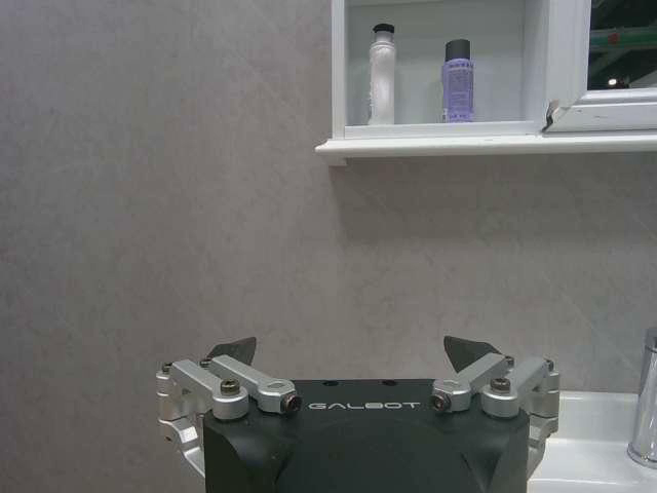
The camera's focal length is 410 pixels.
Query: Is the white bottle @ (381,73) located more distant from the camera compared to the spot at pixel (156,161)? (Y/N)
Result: N
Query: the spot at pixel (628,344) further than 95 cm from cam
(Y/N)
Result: N
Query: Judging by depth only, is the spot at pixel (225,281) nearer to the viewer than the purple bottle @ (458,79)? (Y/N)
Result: N
